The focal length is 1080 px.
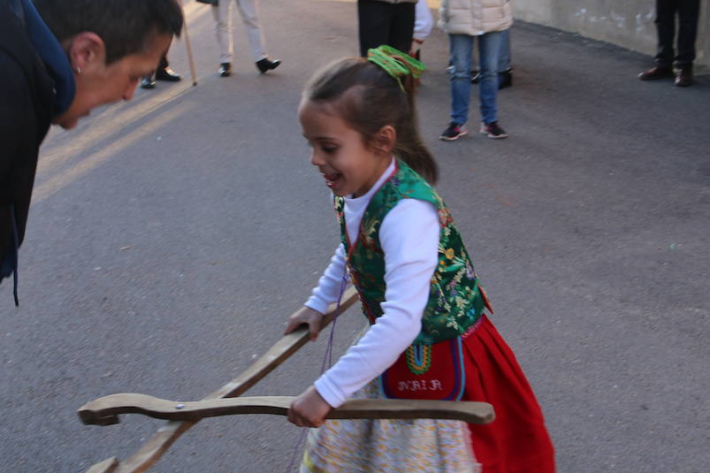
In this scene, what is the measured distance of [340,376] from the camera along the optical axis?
2401mm

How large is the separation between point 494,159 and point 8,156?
5.90 metres

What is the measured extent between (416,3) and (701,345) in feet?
14.9

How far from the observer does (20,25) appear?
1.66 metres

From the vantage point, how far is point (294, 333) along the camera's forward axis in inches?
114

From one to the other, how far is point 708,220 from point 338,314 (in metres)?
3.62

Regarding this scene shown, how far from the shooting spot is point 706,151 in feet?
24.3

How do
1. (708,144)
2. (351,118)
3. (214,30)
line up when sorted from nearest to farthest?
(351,118) < (708,144) < (214,30)

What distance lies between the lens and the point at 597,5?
11948 millimetres

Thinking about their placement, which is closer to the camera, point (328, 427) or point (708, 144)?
point (328, 427)

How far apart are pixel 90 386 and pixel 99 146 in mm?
4332

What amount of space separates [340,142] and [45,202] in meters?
4.65

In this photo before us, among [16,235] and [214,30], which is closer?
[16,235]

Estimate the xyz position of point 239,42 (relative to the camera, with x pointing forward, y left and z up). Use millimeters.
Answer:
(13027, 1402, 2343)

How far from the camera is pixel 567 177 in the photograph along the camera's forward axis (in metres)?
6.92

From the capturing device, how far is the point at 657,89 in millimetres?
9385

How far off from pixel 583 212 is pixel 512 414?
3.66 m

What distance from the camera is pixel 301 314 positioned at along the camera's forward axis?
2.91 metres

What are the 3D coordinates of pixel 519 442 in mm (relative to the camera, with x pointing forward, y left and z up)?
(2703, -405, -508)

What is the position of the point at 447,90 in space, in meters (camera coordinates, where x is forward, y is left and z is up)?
(9.60, -0.82, 1.29)

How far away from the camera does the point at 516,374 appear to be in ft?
8.86

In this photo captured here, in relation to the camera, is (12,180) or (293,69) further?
(293,69)

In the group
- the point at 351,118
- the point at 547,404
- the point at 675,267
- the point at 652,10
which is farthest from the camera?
the point at 652,10
